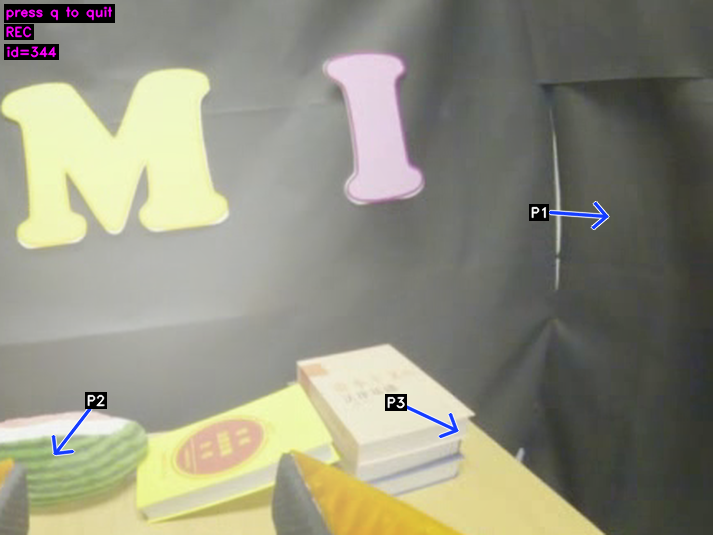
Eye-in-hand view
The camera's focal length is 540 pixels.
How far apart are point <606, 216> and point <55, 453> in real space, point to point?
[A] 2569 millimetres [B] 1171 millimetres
B
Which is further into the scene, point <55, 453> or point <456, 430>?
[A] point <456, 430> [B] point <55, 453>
A
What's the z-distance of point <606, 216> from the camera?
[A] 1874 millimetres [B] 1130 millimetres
B
